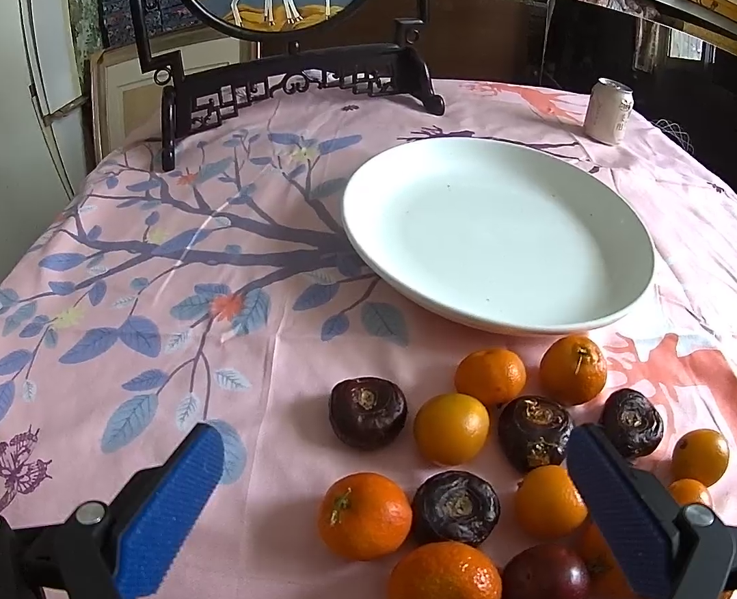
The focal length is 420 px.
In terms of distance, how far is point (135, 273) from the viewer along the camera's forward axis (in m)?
0.315

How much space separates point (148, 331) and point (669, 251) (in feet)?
1.469

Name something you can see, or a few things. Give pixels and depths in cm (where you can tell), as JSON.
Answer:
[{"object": "dark wrinkled fruit", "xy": [456, 507], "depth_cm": 16.8}, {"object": "big orange", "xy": [444, 589], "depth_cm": 12.6}, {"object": "rearmost orange", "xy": [575, 370], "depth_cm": 20.5}, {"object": "smooth dark red fruit", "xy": [547, 581], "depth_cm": 12.7}, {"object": "white plate", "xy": [378, 254]}, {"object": "pink flowered tablecloth", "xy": [270, 556], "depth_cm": 16.6}]

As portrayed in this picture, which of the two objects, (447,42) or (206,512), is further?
(447,42)

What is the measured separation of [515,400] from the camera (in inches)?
8.31

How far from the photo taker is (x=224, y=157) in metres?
0.458

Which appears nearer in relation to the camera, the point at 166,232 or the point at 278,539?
the point at 278,539

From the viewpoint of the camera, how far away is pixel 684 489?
0.491 feet

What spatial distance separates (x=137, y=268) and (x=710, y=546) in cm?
38.3

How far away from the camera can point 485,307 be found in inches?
10.63

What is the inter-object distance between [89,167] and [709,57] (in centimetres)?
222.9

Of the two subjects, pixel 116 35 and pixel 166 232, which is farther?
pixel 116 35

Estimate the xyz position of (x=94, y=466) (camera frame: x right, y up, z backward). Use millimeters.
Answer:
(-161, -95, -191)

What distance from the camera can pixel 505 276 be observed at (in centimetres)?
29.3

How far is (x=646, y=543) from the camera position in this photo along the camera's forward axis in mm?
59

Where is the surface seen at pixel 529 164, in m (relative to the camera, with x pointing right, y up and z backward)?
(0.160, 0.137, -0.385)

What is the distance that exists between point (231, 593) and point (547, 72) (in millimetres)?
1329

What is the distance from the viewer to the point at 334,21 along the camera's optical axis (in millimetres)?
480
